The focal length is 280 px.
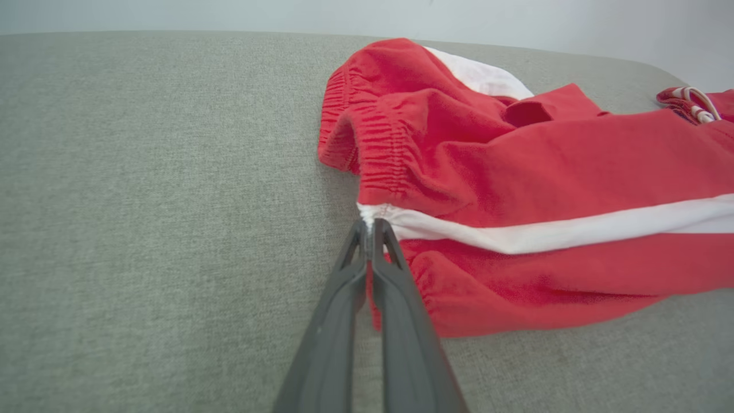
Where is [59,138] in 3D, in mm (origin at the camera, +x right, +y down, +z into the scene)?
(-168, -34, 146)

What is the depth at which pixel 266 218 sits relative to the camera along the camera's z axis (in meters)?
0.133

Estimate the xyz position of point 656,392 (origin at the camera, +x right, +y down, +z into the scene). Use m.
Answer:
(0.136, 0.089, 0.119)

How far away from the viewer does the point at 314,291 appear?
11.7cm

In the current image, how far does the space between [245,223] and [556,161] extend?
5.64 inches

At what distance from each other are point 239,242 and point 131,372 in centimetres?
5.8

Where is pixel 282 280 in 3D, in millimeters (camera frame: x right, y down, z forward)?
(-34, 34, 118)

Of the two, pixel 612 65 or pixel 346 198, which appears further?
pixel 612 65

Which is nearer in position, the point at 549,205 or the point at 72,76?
the point at 549,205

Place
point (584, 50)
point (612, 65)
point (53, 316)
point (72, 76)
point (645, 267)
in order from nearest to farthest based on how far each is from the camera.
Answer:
1. point (53, 316)
2. point (645, 267)
3. point (72, 76)
4. point (612, 65)
5. point (584, 50)

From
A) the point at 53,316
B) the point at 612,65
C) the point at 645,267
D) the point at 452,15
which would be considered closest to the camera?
the point at 53,316

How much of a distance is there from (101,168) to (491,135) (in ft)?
0.631

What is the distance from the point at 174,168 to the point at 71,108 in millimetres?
92

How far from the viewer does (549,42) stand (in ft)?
1.806

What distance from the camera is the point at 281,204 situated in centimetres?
13.8

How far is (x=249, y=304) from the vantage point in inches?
4.37

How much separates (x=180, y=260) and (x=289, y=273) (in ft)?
0.150

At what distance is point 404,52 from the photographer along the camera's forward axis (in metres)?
0.163

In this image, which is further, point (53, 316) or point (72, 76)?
point (72, 76)

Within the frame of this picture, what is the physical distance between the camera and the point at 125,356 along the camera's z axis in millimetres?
96

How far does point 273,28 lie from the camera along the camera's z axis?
42.2 centimetres

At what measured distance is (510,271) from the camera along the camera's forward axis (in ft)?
0.378

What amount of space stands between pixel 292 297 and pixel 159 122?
132 millimetres
